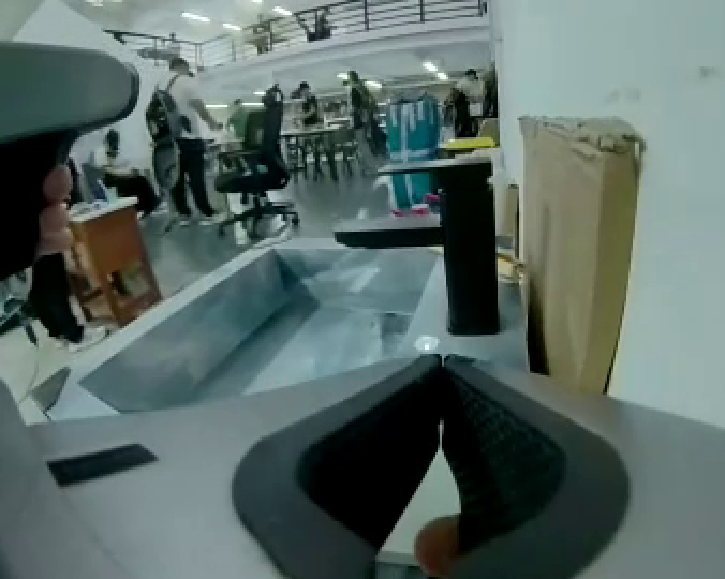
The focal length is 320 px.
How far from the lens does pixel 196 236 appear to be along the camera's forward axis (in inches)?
125.63

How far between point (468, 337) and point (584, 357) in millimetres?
154

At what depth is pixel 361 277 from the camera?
613mm

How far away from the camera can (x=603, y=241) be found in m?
0.125

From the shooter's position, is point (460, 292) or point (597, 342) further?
point (460, 292)

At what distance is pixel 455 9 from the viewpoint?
435.3 centimetres

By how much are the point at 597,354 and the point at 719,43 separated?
166 mm

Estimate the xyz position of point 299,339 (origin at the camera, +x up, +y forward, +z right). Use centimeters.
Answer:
(-8.8, 59.6, -11.0)

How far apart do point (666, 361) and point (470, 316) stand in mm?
219

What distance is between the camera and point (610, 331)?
0.474ft

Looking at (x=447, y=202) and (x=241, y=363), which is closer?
(x=447, y=202)

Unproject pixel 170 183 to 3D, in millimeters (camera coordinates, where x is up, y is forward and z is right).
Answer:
(981, 3215, -2071)

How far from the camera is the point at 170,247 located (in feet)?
10.093

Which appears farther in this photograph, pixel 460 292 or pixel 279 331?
pixel 279 331

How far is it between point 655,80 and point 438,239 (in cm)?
22.6

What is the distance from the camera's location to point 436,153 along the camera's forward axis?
259.7cm

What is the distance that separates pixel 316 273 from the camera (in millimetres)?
658

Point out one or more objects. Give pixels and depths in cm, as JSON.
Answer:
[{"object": "black faucet", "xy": [470, 241], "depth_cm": 27.5}, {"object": "basin", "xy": [254, 316], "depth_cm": 63.5}]
